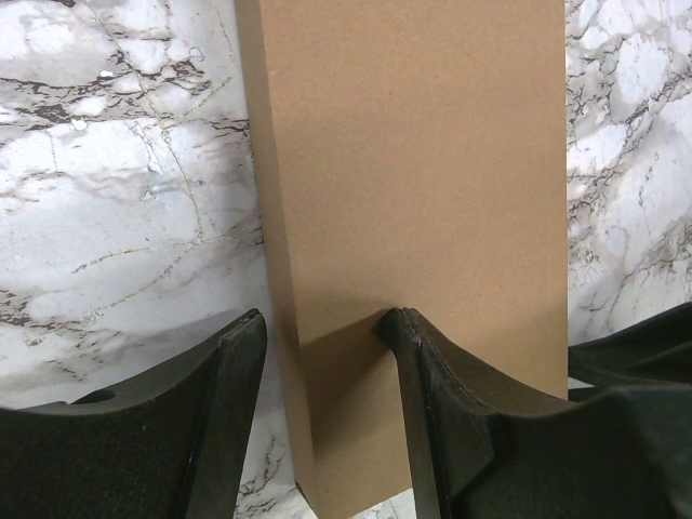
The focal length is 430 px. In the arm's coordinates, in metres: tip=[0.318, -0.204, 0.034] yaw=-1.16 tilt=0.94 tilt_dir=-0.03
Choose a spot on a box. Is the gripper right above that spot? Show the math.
Box: pixel (407, 118)
Spot straight below the gripper: (329, 317)
Offset right in the picture ≈ 0.023 m
Offset up in the picture ≈ 0.068 m
Picture right, in the arm's axes = (cos(yaw), sin(yaw)) = (cos(-1.16), sin(-1.16)) = (0.399, -0.917)
Picture up, in the arm's axes = (-sin(yaw), cos(yaw)) = (0.917, 0.399)
Move = offset right * picture right + offset up * picture up = 0.023 * (0.399, -0.917) + 0.068 * (0.917, 0.399) = (0.072, 0.006) m
Goal = tip + move = (0.318, -0.204) + (0.072, 0.006) = (0.390, -0.198) m
Length of the move = sqrt(0.072^2 + 0.006^2) = 0.072 m
Lined up (within 0.02 m)? 0.072 >= 0.02, so no
